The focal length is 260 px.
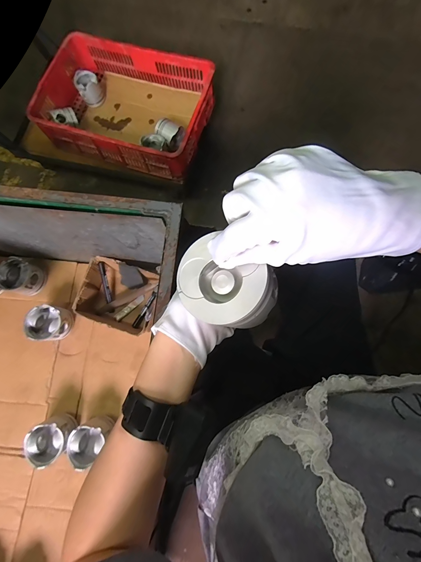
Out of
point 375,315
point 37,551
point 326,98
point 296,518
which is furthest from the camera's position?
point 326,98

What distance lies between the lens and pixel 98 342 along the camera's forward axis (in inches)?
29.50

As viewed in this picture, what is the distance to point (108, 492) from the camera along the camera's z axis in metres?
0.237

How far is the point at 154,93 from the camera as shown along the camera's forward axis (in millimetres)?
1061

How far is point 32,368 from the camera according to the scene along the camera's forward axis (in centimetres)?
72.3

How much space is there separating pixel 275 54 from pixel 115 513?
175.0 centimetres

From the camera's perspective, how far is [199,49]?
4.428 feet

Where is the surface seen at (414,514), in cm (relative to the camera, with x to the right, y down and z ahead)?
(10.4, 11.9, 13.2)

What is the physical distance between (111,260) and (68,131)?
54.8cm

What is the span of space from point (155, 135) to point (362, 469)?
42.53 inches

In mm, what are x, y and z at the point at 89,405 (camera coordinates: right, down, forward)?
(-332, 340, 708)

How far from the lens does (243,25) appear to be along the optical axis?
132.5 cm

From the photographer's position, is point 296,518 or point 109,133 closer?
point 296,518

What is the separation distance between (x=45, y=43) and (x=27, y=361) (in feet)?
4.000

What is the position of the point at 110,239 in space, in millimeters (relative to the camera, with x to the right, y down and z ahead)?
(-218, -92, 566)

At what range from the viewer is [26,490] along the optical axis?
66.4 cm

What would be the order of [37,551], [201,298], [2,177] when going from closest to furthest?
[201,298]
[37,551]
[2,177]

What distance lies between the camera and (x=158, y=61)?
3.174 feet

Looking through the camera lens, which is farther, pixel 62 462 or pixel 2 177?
pixel 2 177

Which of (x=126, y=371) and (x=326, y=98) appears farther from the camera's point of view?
(x=326, y=98)

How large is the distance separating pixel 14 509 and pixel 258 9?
2228 mm

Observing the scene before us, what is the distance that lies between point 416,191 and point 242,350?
1.277 feet

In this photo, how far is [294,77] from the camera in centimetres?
128.2
